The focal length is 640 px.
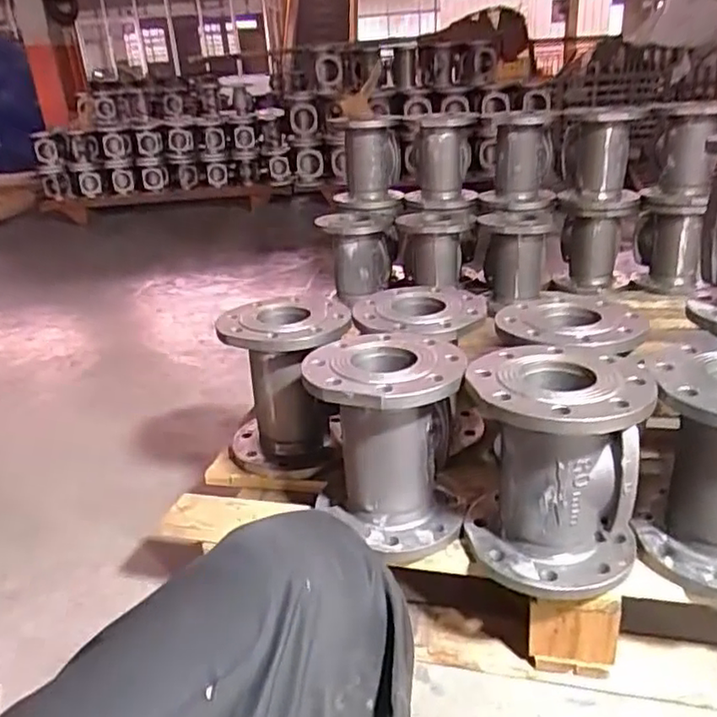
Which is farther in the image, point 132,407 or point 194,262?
point 194,262

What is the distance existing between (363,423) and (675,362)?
0.353 metres

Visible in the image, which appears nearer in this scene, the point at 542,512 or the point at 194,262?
the point at 542,512

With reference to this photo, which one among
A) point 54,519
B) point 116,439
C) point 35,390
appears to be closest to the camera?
point 54,519

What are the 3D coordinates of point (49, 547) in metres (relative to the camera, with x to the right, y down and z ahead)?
(-0.544, 0.332, 1.118)

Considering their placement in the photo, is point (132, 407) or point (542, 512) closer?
point (542, 512)

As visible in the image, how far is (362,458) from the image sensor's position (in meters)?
0.758

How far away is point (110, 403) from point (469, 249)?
1031mm

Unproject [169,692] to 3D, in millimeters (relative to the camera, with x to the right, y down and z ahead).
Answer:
(-88, 155, 296)

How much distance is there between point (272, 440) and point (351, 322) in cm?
21.8

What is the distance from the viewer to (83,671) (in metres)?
0.318

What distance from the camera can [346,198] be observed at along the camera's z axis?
155.6 centimetres

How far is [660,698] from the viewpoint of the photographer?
2.473 feet

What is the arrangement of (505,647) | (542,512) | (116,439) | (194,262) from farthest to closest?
(194,262) → (116,439) → (505,647) → (542,512)

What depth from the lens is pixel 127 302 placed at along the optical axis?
2178 mm

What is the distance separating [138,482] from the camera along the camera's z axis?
50.18 inches

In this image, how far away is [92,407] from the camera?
155.3 cm

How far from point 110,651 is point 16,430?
135.9 centimetres

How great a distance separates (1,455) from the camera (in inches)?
55.53

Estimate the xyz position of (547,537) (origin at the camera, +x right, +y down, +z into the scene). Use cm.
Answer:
(20.8, 19.7, 69.9)

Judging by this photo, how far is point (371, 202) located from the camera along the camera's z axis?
1654mm

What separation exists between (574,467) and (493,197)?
1.028 m

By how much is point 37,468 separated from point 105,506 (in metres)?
0.254
